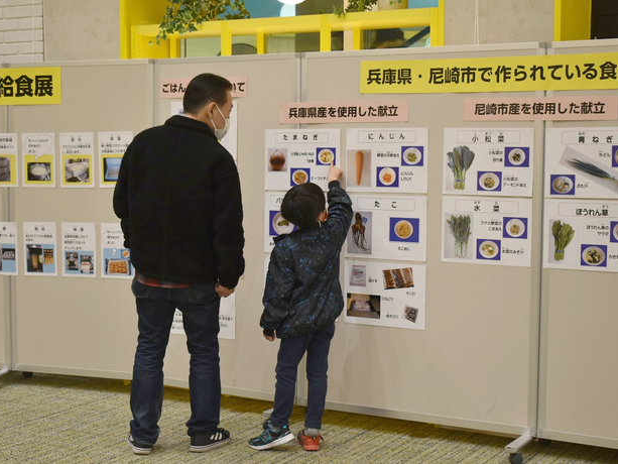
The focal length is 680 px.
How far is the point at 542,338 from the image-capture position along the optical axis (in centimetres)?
296

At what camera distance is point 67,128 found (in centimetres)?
368

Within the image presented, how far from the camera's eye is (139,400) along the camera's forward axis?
2.84 metres

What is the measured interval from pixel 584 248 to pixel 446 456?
1.05m

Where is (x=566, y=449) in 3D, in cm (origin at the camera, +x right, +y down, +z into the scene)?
(114, 96, 303)

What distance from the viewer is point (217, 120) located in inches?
111

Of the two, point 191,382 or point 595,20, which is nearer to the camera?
point 191,382

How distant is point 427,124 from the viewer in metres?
3.09

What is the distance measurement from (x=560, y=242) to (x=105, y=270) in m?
2.30

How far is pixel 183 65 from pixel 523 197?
1.80m

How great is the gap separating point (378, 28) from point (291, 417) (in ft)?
8.42

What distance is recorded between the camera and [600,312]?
9.41 feet

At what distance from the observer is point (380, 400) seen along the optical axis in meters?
3.22

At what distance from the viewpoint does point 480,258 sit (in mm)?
3037

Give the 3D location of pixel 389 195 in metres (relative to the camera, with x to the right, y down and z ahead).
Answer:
(0.37, -0.17, 3.15)

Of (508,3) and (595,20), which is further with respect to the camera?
(595,20)

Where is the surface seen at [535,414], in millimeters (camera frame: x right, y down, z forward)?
(991, 795, 2986)

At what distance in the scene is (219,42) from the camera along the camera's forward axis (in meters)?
4.88

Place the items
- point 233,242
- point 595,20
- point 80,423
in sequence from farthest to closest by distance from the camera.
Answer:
point 595,20 > point 80,423 > point 233,242

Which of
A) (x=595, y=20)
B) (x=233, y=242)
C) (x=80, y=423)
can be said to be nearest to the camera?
(x=233, y=242)

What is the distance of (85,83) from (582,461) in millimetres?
3034

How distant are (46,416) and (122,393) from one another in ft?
1.56

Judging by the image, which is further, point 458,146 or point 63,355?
point 63,355
